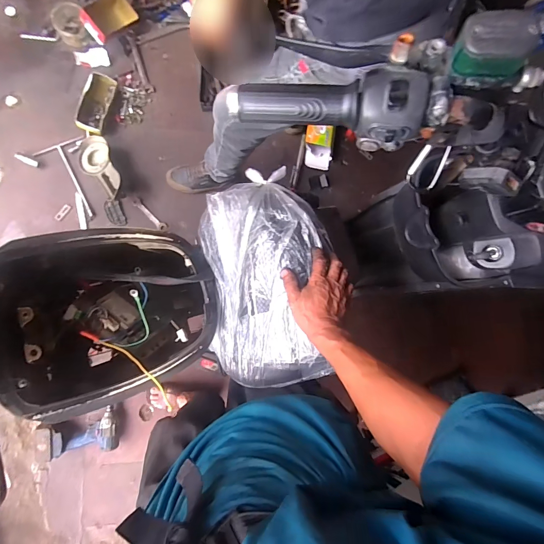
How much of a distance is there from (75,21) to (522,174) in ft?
5.006

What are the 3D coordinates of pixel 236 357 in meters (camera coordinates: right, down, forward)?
(-0.063, 0.154, 0.596)

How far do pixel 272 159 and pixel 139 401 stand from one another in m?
1.037

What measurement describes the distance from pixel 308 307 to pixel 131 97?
1.171m

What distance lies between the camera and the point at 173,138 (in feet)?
4.145

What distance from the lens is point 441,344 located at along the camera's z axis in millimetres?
1347

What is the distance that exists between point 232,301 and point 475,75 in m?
0.423

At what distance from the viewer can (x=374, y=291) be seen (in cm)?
137.2

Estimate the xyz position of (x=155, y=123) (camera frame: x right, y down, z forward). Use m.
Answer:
(-0.440, -0.561, 1.255)

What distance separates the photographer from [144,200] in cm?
123.0

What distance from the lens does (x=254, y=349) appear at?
1.902 feet

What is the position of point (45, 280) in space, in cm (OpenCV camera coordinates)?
(-39.0, 1.5, 57.1)

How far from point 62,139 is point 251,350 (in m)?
1.124

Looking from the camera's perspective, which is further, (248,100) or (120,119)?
(120,119)

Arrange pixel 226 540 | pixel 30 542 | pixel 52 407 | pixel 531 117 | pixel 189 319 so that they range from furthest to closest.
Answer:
1. pixel 30 542
2. pixel 189 319
3. pixel 52 407
4. pixel 531 117
5. pixel 226 540

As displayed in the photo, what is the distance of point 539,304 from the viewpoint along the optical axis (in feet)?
4.794

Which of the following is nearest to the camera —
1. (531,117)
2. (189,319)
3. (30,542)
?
(531,117)

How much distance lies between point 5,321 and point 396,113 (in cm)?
59.2

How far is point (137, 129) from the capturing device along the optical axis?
1.236m

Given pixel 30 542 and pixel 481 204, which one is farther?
pixel 30 542

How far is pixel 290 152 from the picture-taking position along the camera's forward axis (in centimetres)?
130.6

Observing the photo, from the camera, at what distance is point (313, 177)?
1.308m

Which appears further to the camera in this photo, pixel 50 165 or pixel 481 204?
pixel 50 165
